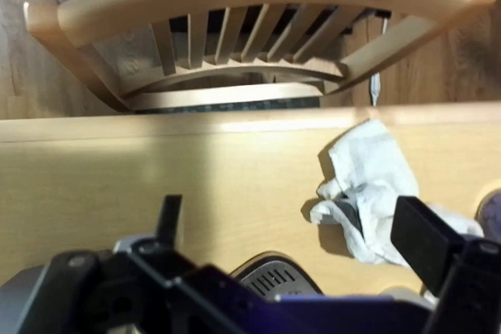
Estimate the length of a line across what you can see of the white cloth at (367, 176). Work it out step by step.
Actual size ≈ 17.2 cm
Opposite edges: (356, 258), (376, 119)
Size in the image = √((376 − 356)² + (258 − 119)²) = 140 px
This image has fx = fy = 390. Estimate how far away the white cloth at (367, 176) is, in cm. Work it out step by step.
Distance = focal length × actual size ÷ size in the image = 390 × 17.2 ÷ 140 = 47.9 cm
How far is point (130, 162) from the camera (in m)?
0.48
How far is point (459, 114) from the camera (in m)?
0.51
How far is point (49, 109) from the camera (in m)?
1.23
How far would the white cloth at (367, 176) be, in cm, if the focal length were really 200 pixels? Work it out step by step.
Distance = focal length × actual size ÷ size in the image = 200 × 17.2 ÷ 140 = 24.6 cm
